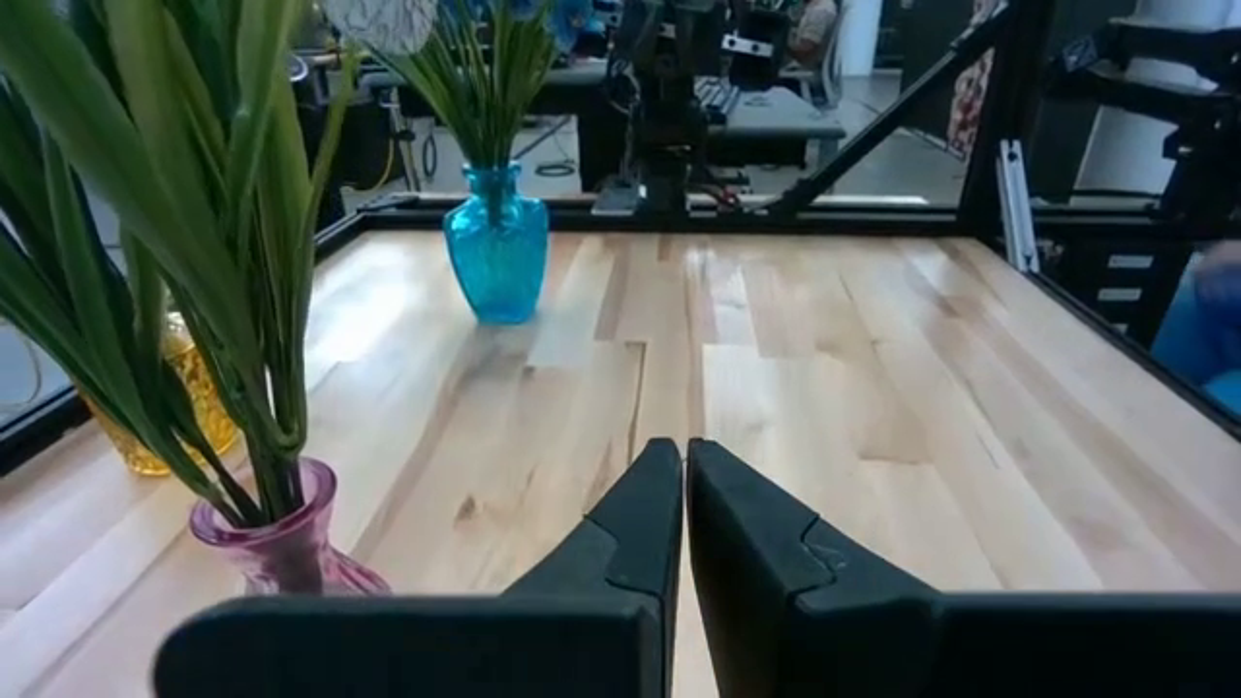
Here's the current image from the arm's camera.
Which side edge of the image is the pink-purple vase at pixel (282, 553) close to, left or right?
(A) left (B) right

(A) left

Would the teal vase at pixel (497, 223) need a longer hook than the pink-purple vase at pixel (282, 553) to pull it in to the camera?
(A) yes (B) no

(A) yes

